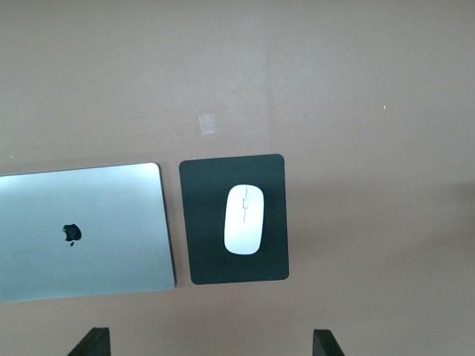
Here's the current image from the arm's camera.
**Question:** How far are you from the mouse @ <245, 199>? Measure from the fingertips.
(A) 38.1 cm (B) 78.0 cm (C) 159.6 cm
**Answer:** A

